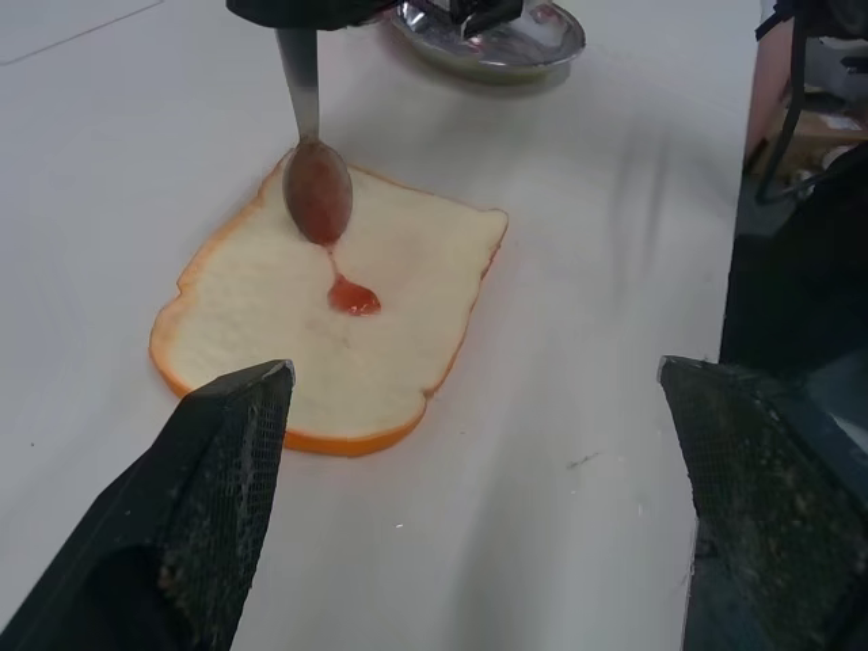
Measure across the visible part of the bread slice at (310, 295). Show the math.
True size ≈ 12.0 cm
Opposite edges: (198, 251), (455, 353)
Size in pixels = √((455 − 198)² + (353 − 251)²) = 277 px
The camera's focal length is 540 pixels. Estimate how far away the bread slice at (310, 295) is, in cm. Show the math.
Distance from the camera = focal length × true size / size in pixels = 540 × 12.0 / 277 = 23.4 cm
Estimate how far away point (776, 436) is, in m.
0.068
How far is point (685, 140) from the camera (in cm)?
38.3
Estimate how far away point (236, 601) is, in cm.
7.4
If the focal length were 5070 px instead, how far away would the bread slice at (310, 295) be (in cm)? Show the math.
Distance from the camera = focal length × true size / size in pixels = 5070 × 12.0 / 277 = 219.6 cm
